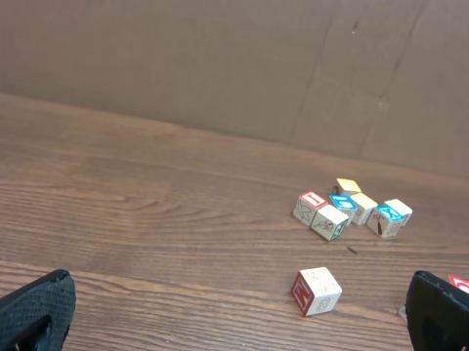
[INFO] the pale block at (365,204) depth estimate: 16.9 inches.
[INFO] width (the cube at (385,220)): 1.6 inches.
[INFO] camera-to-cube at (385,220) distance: 16.3 inches.
